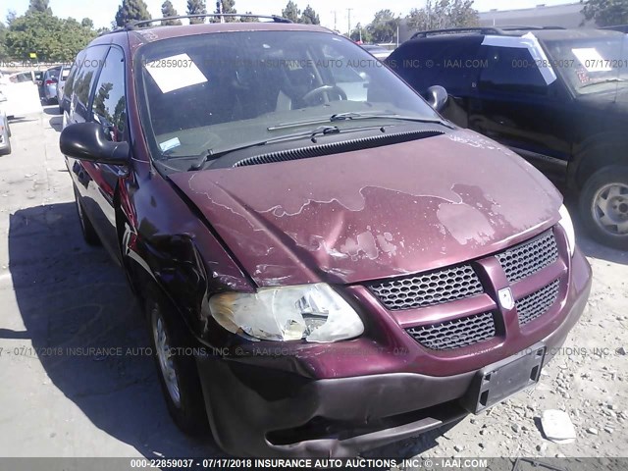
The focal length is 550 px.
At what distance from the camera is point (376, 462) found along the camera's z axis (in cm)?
250

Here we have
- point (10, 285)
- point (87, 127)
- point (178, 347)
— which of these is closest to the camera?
point (178, 347)

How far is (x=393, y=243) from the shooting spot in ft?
6.72

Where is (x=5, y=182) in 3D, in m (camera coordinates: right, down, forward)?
(-4.58, -0.79, 8.23)

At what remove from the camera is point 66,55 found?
4766 cm

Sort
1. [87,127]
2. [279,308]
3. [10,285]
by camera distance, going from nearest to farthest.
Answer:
[279,308] < [87,127] < [10,285]

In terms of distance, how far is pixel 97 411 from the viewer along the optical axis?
294cm

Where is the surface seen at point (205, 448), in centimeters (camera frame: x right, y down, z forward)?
(-51, 101, 261)

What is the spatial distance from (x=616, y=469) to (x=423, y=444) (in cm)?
82

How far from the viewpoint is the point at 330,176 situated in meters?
2.43

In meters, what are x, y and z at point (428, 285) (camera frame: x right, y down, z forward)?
(0.41, 0.18, 2.01)

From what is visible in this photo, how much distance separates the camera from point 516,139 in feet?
17.7

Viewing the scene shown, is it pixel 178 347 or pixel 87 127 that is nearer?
pixel 178 347

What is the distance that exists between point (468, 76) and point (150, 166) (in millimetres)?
4291

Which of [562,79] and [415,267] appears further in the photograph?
[562,79]

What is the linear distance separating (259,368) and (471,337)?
31.1 inches

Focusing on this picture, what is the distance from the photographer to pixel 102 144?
9.12 feet

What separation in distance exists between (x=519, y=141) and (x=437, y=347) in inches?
155

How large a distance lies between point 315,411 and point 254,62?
2101 millimetres

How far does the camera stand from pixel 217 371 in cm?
204

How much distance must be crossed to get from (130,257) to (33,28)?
180 ft

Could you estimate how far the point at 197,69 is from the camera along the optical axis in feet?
10.1

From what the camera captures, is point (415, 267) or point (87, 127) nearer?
point (415, 267)
